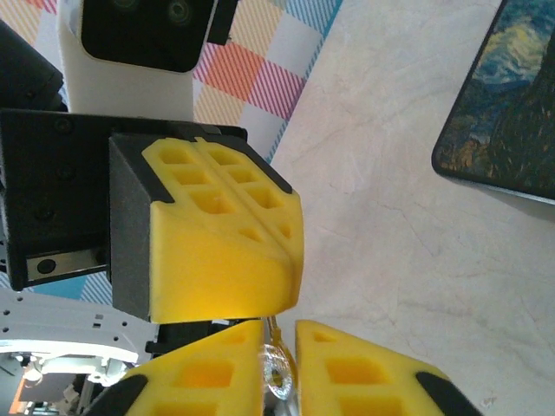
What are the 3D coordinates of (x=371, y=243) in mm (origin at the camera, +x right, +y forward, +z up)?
(99, 343, -35)

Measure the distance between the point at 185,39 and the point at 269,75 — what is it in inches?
22.36

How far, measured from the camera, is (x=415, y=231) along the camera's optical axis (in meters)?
0.297

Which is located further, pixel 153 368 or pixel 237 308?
pixel 237 308

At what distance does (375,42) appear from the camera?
0.445 m

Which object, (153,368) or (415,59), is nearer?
(153,368)

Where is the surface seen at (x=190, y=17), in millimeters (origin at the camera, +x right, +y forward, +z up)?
(-29, 117, 66)

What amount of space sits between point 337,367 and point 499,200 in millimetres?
226

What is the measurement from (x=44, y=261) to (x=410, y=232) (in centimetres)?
27.2

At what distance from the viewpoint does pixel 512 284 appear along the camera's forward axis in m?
0.215

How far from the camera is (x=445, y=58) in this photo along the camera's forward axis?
0.325m

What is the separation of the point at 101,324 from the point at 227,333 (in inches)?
14.97

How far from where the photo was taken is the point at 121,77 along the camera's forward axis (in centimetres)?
11.9

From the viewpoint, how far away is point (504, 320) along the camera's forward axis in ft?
0.702

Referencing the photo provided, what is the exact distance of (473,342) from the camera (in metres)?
0.227

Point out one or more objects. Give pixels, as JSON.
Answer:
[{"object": "key", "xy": [276, 371]}]

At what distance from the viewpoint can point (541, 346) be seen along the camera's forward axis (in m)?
0.193

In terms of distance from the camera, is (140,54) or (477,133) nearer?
(140,54)
